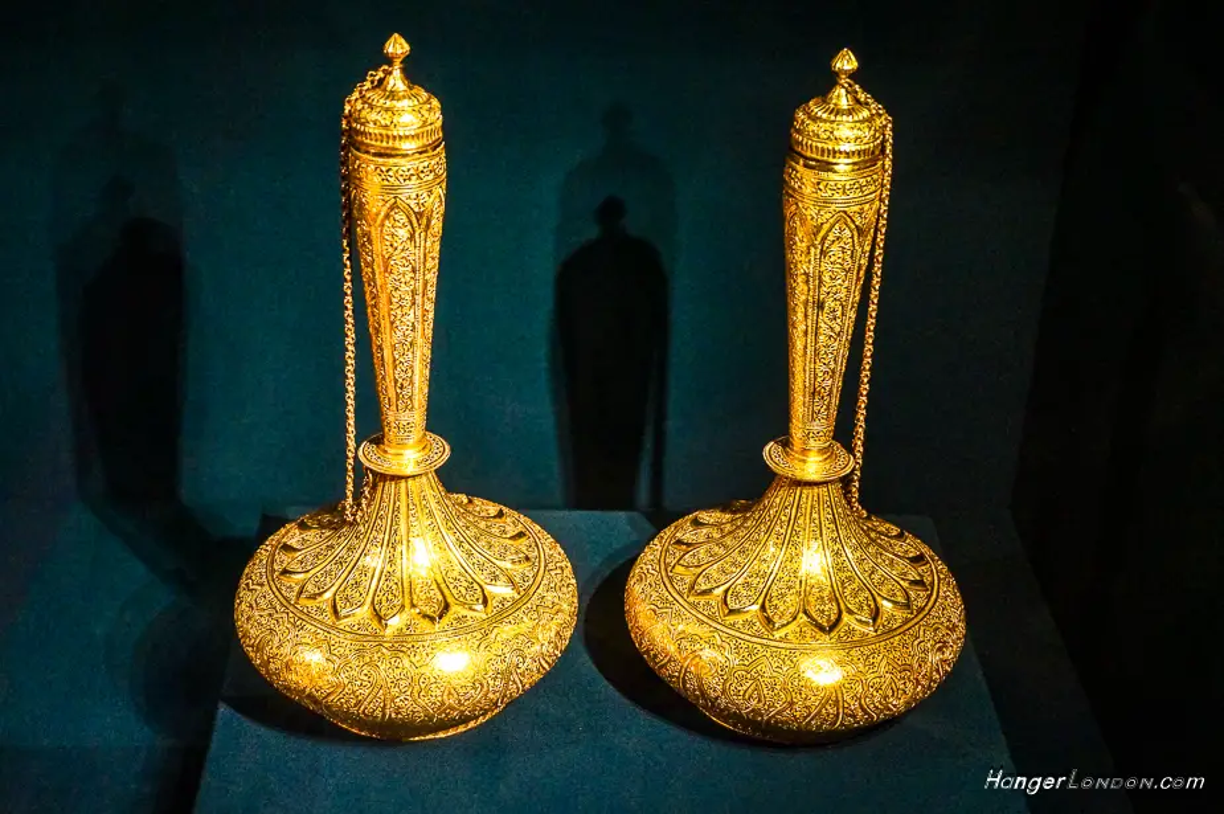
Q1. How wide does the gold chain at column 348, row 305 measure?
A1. About 0.3 centimetres

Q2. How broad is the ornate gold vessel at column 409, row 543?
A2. About 11.5 centimetres

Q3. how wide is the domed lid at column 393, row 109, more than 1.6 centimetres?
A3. Yes

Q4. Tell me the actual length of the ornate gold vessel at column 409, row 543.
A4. About 29.1 centimetres

